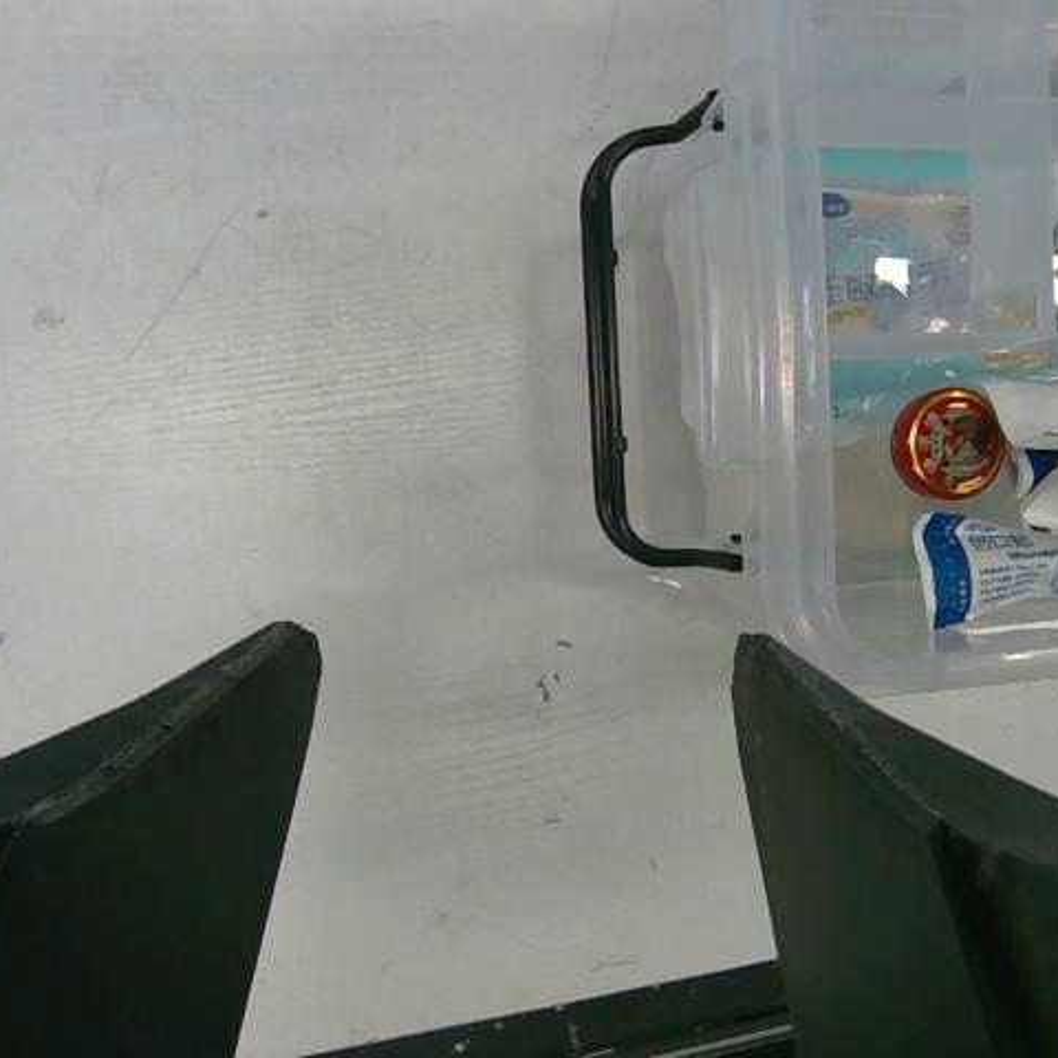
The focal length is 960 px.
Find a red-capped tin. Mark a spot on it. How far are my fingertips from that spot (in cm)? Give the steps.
Where the fingertips would meet: at (519, 649), depth ≈ 14.9 cm
Red-capped tin: at (944, 439), depth ≈ 21.5 cm
Forward = object depth − fingertip depth = 21.5 − 14.9 = 6.6 cm
Right of the fingertips ≈ 9.4 cm
Down from the fingertips ≈ -4.0 cm
Total distance = √(forward² + right² + down²) = √(6.6² + 9.4² + (-4.0)²) = 12.2 cm
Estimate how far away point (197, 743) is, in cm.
10.3
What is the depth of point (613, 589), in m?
0.318
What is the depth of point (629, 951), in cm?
32.5
